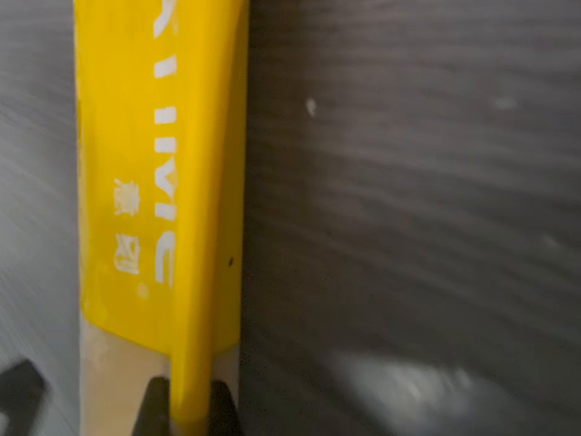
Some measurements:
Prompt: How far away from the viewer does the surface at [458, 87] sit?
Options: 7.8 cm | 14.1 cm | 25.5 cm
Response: 7.8 cm

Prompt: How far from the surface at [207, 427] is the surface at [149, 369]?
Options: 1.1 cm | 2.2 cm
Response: 2.2 cm

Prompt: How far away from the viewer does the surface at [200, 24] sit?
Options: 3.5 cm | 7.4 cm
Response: 7.4 cm

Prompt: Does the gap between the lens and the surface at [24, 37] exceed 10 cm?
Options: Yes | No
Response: Yes

